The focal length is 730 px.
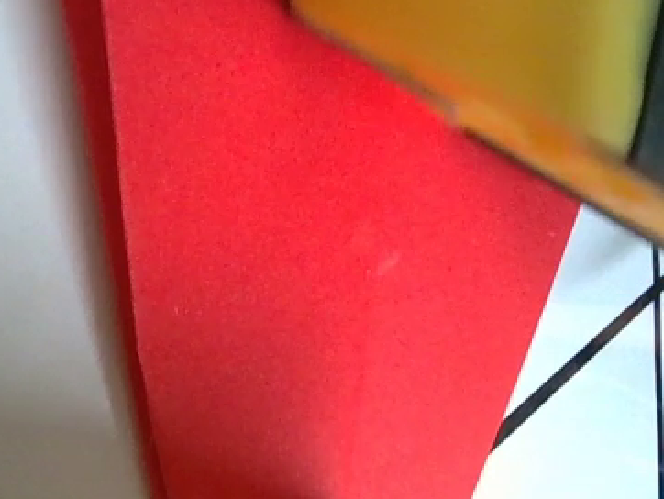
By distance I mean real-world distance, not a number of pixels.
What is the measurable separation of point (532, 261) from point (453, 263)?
0.076 feet

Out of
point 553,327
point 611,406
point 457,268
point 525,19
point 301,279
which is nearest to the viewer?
point 525,19

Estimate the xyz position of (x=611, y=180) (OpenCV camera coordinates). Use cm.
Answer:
(2.6, -0.6, 6.8)

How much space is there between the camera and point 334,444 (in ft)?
0.309

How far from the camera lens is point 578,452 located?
0.487 feet

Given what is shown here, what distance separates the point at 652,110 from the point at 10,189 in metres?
0.054

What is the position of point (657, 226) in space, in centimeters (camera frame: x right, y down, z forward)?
(3.7, -0.2, 8.3)

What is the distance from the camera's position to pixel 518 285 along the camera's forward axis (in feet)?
0.404

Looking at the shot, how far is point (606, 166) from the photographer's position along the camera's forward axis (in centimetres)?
6.3

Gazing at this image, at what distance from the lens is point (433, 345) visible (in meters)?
0.108

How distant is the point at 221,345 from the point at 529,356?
6.9 cm

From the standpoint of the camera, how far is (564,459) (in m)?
0.144

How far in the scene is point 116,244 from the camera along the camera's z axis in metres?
0.071

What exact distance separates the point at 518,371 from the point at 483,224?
0.030m

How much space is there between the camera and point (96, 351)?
7.0 centimetres

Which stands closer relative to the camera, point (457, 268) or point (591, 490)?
point (457, 268)

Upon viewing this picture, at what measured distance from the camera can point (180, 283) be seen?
75 mm

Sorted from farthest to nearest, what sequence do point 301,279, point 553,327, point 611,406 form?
point 611,406 → point 553,327 → point 301,279

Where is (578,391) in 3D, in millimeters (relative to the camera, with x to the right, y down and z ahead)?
(50, 29, 146)

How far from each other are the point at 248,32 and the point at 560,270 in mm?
82

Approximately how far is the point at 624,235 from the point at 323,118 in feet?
0.305

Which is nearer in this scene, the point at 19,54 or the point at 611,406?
the point at 19,54
